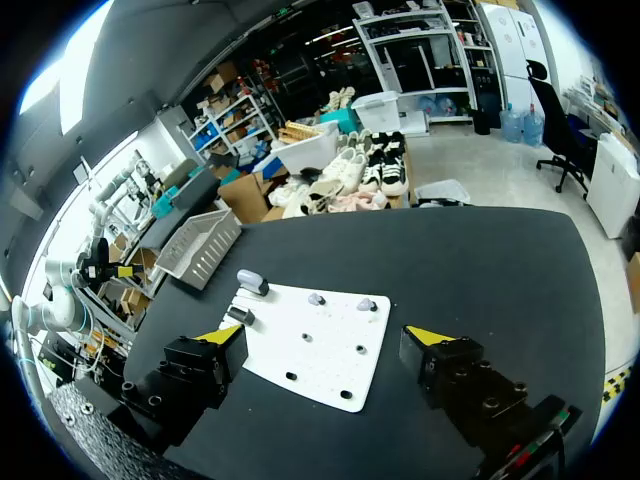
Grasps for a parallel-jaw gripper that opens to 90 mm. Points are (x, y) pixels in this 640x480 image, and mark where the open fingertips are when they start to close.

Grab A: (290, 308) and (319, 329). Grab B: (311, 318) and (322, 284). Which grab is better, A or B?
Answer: B

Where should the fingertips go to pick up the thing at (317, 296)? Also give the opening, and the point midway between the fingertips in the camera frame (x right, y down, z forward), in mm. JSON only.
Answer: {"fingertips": [[316, 311], [319, 291]], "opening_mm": 35, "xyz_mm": [-10, 76, 312]}

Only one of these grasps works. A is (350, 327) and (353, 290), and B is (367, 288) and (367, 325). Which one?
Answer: B

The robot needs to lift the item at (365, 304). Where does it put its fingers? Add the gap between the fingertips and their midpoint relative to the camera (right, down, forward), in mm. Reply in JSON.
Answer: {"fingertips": [[366, 295], [368, 318]], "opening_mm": 37, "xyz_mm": [58, 75, 274]}

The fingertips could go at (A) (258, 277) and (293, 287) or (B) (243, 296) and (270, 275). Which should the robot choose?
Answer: B

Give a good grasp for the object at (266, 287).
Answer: [[249, 297], [263, 273]]

